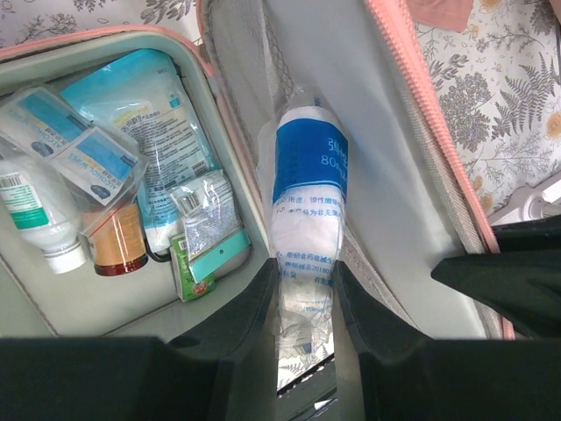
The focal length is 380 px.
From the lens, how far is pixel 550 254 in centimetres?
12.8

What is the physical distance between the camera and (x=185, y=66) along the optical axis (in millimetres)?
342

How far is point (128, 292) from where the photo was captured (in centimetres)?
39.9

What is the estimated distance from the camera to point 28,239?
1.053 ft

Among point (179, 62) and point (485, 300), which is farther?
point (179, 62)

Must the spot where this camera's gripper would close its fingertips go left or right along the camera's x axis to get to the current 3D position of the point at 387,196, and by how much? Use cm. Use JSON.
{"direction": "right", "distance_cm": 3.3}

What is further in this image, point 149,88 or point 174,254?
point 174,254

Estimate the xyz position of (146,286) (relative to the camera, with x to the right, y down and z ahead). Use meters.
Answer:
(-0.138, 0.079, 0.404)

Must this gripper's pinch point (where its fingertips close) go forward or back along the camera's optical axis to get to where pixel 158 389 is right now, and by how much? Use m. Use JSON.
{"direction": "back", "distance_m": 0.116}

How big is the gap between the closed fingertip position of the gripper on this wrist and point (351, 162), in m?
0.046

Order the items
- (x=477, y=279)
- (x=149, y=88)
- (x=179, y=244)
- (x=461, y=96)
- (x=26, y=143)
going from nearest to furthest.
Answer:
(x=477, y=279) < (x=26, y=143) < (x=149, y=88) < (x=179, y=244) < (x=461, y=96)

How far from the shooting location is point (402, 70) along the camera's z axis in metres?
0.112

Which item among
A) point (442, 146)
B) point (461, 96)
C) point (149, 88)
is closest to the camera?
point (442, 146)

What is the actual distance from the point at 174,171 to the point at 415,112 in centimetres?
27.7

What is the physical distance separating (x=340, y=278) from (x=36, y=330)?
0.346 meters

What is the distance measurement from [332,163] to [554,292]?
9.6 cm

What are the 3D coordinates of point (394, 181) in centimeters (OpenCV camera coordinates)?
(4.4, -1.1, 14.2)

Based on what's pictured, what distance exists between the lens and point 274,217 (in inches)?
5.59

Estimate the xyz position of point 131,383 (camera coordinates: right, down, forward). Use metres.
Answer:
(-0.012, 0.014, 0.032)

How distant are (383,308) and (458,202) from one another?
0.203ft

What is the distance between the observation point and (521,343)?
0.103 ft

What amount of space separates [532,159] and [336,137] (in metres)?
0.555

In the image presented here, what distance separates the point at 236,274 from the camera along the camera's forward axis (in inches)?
16.74

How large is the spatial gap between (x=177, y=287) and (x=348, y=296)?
328 mm

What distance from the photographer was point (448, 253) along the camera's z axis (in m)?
0.150

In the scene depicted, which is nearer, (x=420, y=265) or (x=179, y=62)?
(x=420, y=265)

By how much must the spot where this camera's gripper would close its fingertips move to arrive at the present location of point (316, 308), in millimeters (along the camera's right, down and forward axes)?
(2, 15, -12)
